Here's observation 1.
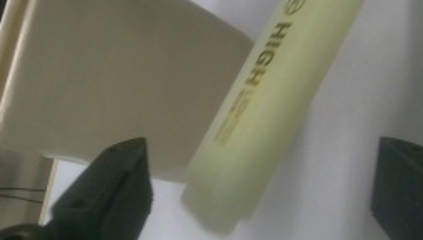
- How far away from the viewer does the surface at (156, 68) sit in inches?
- 5.8 inches
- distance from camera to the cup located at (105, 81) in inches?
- 5.3 inches
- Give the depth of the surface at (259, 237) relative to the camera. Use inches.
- 6.5 inches
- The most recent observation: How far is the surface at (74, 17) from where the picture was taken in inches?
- 5.0 inches
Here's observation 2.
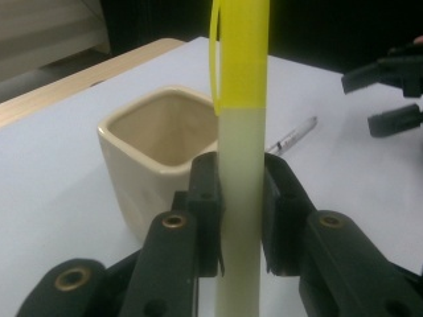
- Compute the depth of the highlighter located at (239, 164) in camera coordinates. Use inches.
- 3.1 inches
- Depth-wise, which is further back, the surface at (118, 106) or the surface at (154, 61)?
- the surface at (154, 61)
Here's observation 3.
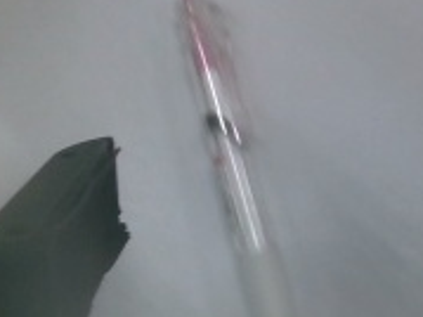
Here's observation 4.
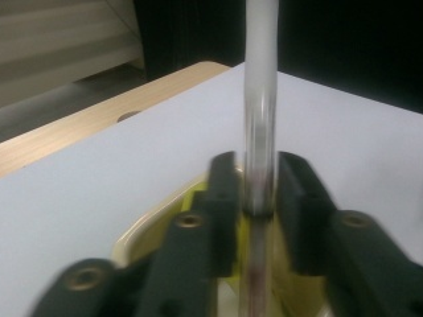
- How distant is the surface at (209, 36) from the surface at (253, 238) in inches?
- 50.0 inches
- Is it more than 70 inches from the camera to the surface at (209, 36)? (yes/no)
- no
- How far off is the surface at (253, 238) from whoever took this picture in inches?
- 3.6 inches
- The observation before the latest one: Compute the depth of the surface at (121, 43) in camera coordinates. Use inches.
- 7.0 inches
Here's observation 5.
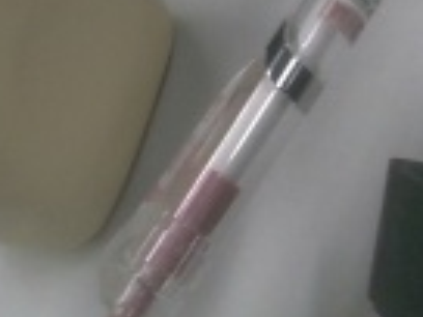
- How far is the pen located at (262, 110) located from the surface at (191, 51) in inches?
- 3.1 inches
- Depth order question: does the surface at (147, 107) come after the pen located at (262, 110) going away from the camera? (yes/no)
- yes
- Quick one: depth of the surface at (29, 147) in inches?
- 5.8 inches
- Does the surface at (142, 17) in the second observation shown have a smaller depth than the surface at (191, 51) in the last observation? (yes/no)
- no
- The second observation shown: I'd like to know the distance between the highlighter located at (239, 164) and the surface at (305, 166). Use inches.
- 10.2 inches
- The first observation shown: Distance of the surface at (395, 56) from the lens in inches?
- 5.4 inches
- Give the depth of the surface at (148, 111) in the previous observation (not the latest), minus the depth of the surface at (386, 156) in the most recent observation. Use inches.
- 9.9 inches
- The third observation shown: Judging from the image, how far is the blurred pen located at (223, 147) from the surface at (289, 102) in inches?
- 1.0 inches
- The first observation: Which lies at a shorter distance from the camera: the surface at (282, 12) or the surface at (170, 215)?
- the surface at (282, 12)
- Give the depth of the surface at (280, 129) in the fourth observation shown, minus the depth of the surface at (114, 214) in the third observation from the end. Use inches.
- 10.6 inches
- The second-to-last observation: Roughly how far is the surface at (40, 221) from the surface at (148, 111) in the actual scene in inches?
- 7.8 inches
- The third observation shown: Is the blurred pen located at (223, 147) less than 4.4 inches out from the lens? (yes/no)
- no
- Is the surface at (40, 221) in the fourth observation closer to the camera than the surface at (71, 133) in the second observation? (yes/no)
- yes
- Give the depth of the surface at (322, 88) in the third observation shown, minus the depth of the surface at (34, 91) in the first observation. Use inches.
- 1.6 inches
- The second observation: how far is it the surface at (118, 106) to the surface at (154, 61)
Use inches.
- 6.2 inches
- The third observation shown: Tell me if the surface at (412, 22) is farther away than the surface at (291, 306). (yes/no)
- yes
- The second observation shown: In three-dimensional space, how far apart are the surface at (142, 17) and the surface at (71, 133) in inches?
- 49.7 inches
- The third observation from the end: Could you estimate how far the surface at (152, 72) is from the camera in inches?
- 6.8 inches
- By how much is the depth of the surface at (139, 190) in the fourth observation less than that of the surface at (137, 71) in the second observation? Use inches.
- 7.8 inches
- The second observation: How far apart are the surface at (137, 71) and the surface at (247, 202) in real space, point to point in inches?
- 17.8 inches
